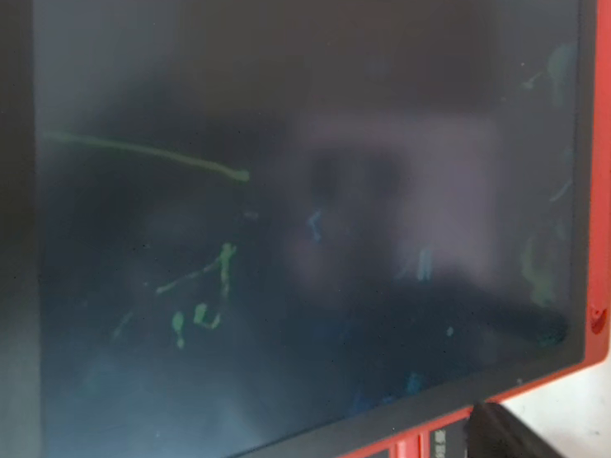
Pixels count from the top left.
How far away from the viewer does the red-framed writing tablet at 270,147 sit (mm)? 127 mm
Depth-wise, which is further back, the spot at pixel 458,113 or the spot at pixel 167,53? the spot at pixel 458,113
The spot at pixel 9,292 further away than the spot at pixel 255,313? no
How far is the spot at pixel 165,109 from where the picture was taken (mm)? 110 mm
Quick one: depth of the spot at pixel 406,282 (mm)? 161 mm
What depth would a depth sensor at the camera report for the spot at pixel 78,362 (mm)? 109 mm
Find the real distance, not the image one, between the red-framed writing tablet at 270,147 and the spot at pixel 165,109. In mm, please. 27 mm
